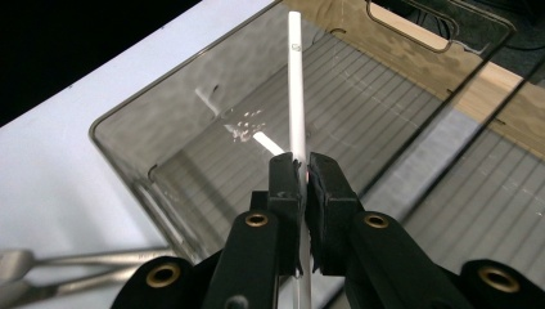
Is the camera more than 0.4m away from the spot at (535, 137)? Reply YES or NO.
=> NO.
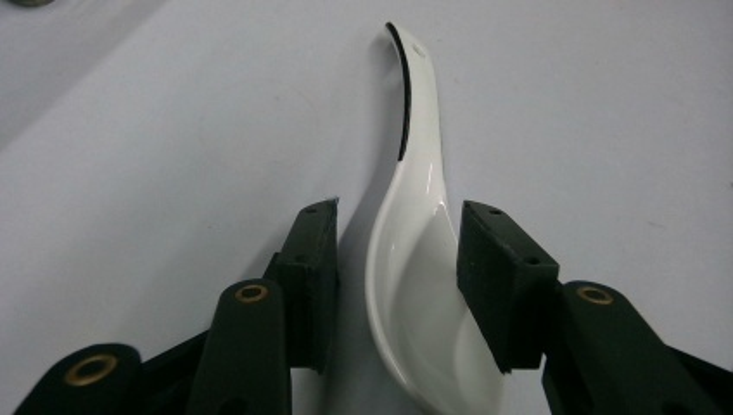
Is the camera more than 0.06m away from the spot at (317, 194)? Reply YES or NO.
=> YES.
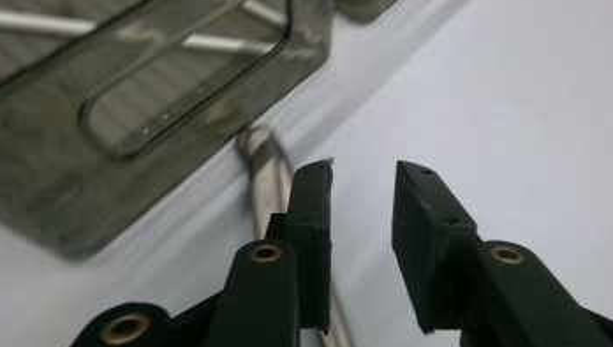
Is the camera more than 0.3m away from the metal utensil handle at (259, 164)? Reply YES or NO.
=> NO.
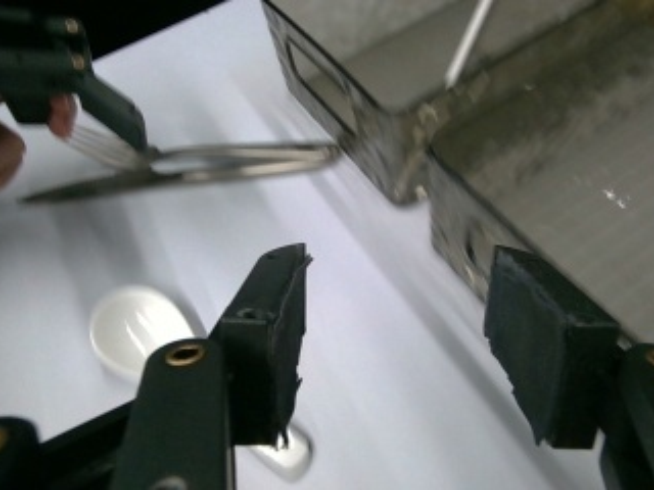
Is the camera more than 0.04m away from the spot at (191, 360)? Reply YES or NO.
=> YES.
